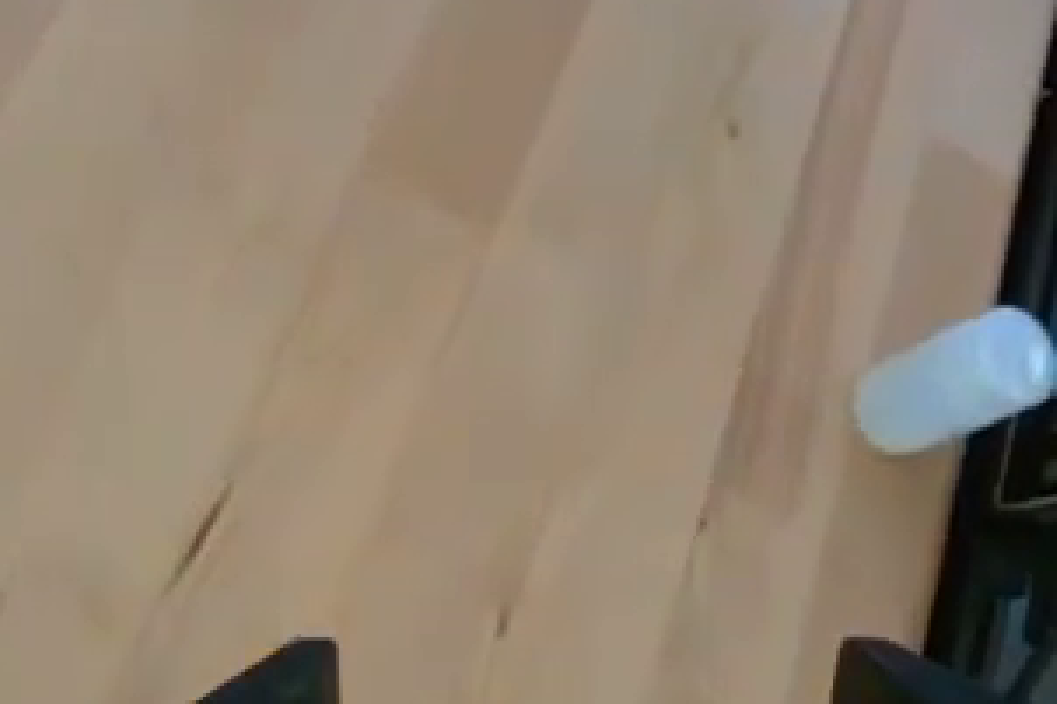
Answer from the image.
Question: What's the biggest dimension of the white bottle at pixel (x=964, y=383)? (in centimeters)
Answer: Roughly 6.5 centimeters.

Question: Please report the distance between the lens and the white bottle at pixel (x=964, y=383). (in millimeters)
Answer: Depth: 346 millimeters.

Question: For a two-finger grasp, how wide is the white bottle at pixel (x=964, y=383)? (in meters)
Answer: That'd be about 0.033 meters.

